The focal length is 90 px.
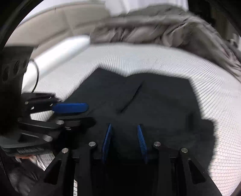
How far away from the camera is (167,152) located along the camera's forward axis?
0.205 ft

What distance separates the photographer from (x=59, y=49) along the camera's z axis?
1.562ft

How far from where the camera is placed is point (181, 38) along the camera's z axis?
38.6 cm

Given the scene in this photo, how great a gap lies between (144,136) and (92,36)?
820 millimetres

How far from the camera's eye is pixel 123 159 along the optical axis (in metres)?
0.107

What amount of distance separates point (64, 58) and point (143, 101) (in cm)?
66.3

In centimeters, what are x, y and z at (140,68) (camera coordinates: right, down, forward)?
(5.9, -11.8, 31.1)

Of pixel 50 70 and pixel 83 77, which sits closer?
pixel 83 77

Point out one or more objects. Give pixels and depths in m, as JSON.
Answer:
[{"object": "bed", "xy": [150, 25], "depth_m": 0.388}, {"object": "white pillow", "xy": [60, 51], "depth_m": 0.476}]

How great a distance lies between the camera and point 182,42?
410 millimetres

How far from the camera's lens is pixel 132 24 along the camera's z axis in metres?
0.417

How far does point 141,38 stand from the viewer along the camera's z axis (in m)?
0.481

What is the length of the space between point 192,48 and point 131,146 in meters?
0.690

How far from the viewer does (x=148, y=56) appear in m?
0.372

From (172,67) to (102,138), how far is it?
0.350 metres

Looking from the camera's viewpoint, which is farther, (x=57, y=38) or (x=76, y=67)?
(x=57, y=38)

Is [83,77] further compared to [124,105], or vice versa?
[83,77]

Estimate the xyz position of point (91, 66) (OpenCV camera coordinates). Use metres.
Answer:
(-0.142, -0.155, 0.363)
